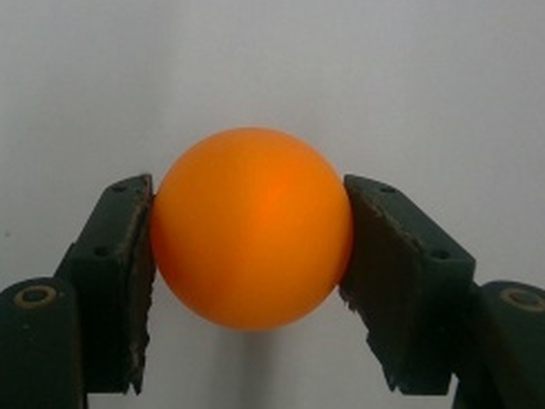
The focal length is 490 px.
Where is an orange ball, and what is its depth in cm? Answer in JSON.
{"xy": [249, 222], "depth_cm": 7.5}
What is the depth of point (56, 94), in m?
0.163
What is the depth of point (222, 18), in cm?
16.0
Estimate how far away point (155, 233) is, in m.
0.085
